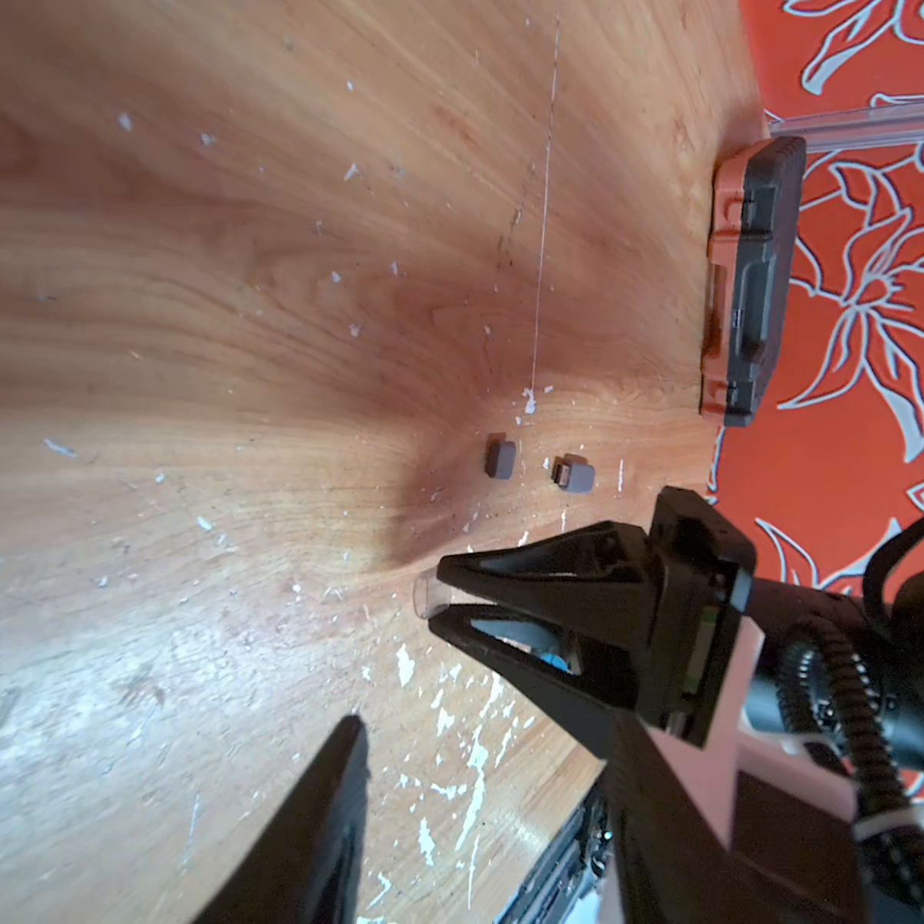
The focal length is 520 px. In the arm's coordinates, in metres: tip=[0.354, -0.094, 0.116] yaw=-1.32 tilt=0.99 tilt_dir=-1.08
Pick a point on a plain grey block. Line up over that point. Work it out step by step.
Plain grey block: at (501, 457)
Spot straight below the gripper: (207, 585)
Gap right in the image ~ 0.140 m
Gap up in the image ~ 0.002 m
Image right, in the arm's axes = (cos(yaw), sin(yaw)) = (cos(-1.32), sin(-1.32)) = (0.248, -0.969)
Image up, in the arm's axes = (-sin(yaw), cos(yaw)) = (0.969, 0.248)
Move = gap right * image right + gap up * image up = 0.140 * (0.248, -0.969) + 0.002 * (0.969, 0.248) = (0.037, -0.135) m
Target = tip + move = (0.354, -0.094) + (0.037, -0.135) = (0.391, -0.229) m
Length of the move = sqrt(0.037**2 + (-0.135)**2) = 0.140 m
Lined up already (within 0.02 m)? 0.140 >= 0.02, so no
